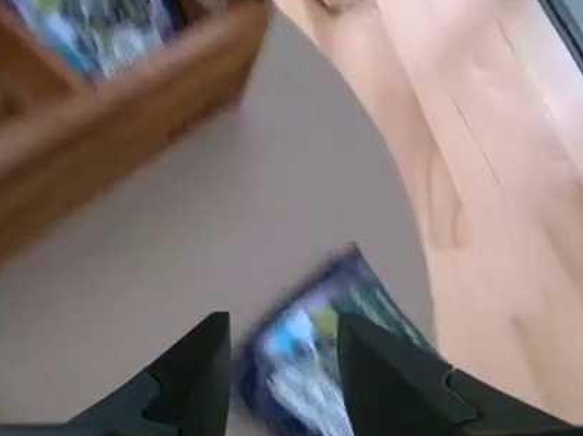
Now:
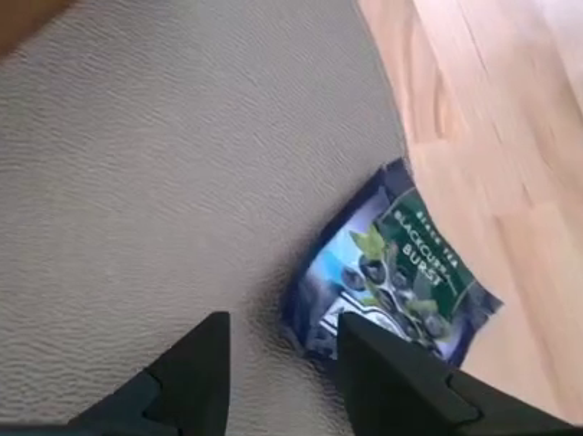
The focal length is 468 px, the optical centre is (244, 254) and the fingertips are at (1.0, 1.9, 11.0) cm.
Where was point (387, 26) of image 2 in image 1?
[411, 157]
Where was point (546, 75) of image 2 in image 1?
[570, 200]
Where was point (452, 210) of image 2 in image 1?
[466, 308]
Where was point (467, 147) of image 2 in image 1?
[485, 256]
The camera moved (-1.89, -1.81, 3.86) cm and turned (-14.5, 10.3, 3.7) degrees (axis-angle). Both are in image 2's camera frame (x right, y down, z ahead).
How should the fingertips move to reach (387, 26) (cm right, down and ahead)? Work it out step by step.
Same point in image 1: (411, 157)
Lens distortion: small
With the camera's turn undone = (411, 157) rotated by (14.5, -10.3, -3.7) degrees = (321, 23)
Shift in x = 321 − 387 = -66 px
Pixels from centre = 321 − 244 = 77 px
Depth = (focal length × move right − pixels from centre × move ahead) ÷ shift = (468 × (-1.89) − 77 × 3.86) ÷ (-66) = (-884.52 − 297.22) ÷ (-66) = -1181.74 ÷ (-66) = 17.9 cm
Right of the camera ≈ 5.6 cm
Down from the camera ≈ -8.8 cm
Offset = (right, down, depth) − fingertips = (5.6, -8.8, 17.9) − (1.0, 1.9, 11.0) = (4.6, -10.7, 6.9) cm
Between the fingers? no
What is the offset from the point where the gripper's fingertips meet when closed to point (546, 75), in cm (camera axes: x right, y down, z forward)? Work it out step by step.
Same point in image 1: (570, 200)
Lens distortion: small
With the camera's turn undone = (570, 200) rotated by (14.5, -10.3, -3.7) degrees = (466, 68)
Shift in x = 466 − 546 = -80 px
Pixels from centre = 466 − 244 = 222 px
Depth = (focal length × move right − pixels from centre × move ahead) ÷ shift = (468 × (-1.89) − 222 × 3.86) ÷ (-80) = (-884.52 − 856.92) ÷ (-80) = -1741.44 ÷ (-80) = 21.8 cm
Right of the camera ≈ 14.3 cm
Down from the camera ≈ -8.5 cm
Offset = (right, down, depth) − fingertips = (14.3, -8.5, 21.8) − (1.0, 1.9, 11.0) = (13.3, -10.4, 10.8) cm
Between the fingers? no
